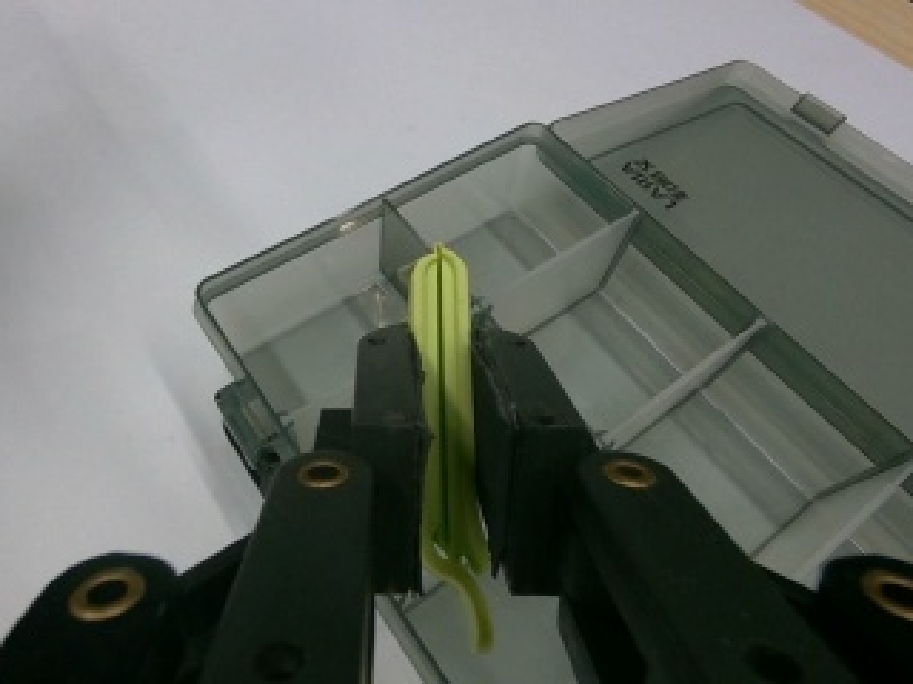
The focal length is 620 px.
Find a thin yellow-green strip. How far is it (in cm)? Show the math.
Location: (446, 414)
Opposite edges: (437, 246), (458, 587)
Span in the image = sqrt((458 - 437)^2 + (587 - 246)^2) = 342 px
Actual span ≈ 4.8 cm
Distance from the camera = focal length * actual span / span in the image = 620 * 4.8 / 342 = 8.7 cm
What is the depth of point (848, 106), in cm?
28.1
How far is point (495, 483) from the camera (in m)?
0.08
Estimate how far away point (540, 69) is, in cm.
28.8
